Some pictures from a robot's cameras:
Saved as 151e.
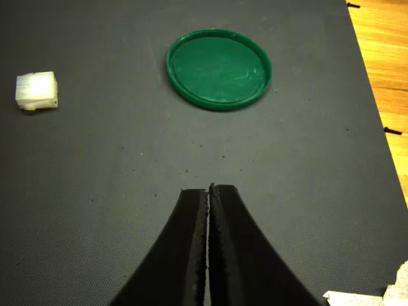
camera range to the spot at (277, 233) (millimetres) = 333
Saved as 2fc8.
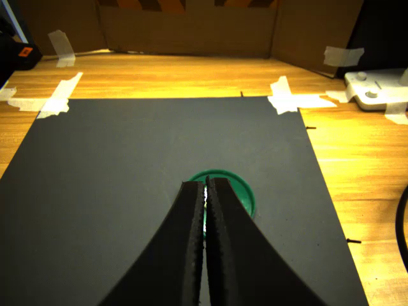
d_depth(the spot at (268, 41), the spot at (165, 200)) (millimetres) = 155
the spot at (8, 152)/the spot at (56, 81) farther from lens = spot at (56, 81)
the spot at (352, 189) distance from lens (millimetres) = 366
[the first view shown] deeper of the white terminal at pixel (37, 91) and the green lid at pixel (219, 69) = green lid
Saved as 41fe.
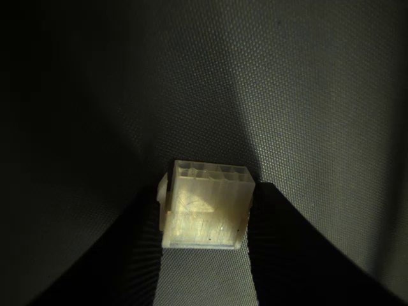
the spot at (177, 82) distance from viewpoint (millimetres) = 116
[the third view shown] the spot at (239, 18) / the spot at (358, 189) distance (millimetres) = 75
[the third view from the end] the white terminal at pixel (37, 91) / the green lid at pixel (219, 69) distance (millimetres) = 160
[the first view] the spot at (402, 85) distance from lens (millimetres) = 449
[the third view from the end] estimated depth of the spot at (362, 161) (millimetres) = 380
